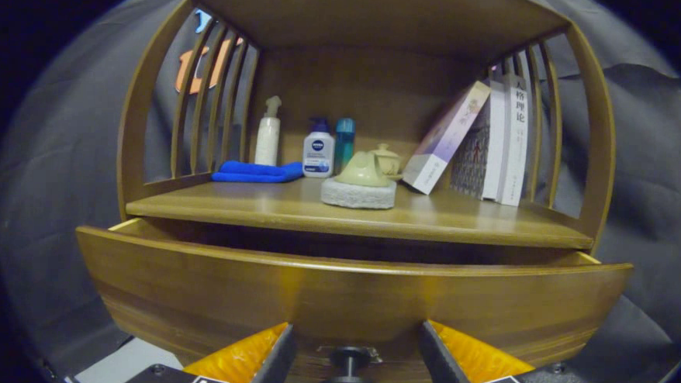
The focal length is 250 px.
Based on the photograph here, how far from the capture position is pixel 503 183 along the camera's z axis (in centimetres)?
33.9

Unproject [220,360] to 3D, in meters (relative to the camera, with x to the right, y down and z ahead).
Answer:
(-0.059, 0.085, 0.079)

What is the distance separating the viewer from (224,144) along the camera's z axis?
0.442 m

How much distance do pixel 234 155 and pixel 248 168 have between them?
13.8 centimetres

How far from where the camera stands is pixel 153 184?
25.8cm

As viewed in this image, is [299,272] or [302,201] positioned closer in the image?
[299,272]

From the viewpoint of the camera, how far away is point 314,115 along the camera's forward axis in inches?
20.39

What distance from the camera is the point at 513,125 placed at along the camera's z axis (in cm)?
32.0

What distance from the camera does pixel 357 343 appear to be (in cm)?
12.6

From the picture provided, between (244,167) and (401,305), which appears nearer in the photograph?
(401,305)

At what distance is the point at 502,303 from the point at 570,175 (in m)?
0.944

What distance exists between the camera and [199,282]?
0.127m

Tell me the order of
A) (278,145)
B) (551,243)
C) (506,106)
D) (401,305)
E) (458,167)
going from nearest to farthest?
(401,305)
(551,243)
(506,106)
(458,167)
(278,145)

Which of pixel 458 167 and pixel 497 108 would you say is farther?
pixel 458 167

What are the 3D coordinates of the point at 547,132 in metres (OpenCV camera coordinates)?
(0.320, -0.129, 0.282)

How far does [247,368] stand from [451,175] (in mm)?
526

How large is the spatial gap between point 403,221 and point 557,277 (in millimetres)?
130

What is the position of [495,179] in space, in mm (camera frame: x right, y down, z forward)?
(246, -32, 348)

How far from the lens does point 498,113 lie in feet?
1.090

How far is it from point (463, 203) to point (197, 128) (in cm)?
42.0

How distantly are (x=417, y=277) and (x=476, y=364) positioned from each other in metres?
0.061

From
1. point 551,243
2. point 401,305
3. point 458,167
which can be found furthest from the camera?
point 458,167

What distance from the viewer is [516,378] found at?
47mm
